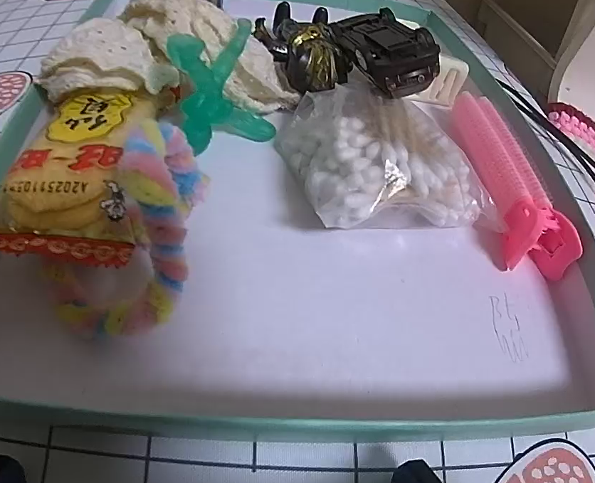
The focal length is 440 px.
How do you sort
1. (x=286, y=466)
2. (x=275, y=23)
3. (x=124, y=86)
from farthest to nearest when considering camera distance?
(x=275, y=23)
(x=124, y=86)
(x=286, y=466)

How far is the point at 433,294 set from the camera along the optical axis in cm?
15.3

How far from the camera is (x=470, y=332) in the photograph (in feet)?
0.480

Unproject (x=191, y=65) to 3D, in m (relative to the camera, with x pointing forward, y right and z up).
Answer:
(0.143, -0.034, 0.064)

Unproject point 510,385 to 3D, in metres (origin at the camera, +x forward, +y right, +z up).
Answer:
(0.136, 0.078, -0.045)

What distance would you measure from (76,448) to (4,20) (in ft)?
1.190

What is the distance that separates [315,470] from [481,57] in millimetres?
360

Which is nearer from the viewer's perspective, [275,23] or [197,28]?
[197,28]

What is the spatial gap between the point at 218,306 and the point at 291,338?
2.5 cm

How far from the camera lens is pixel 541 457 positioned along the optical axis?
0.123m

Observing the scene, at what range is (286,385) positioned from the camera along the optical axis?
12.1cm

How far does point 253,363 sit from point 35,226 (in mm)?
75

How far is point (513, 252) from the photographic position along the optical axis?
0.539 feet

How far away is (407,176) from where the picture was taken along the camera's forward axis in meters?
0.148

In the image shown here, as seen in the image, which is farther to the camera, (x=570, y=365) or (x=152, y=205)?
(x=570, y=365)

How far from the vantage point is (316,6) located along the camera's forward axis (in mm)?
290

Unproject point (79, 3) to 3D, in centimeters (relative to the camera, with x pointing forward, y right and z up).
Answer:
(30.1, -16.6, 21.4)

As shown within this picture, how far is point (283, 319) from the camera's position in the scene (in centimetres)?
13.4

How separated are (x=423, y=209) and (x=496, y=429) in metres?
0.081

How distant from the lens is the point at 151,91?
153 mm

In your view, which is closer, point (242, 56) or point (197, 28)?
point (197, 28)

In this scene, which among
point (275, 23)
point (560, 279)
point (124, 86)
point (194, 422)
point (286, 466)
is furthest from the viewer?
point (275, 23)

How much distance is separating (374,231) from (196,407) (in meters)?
0.093
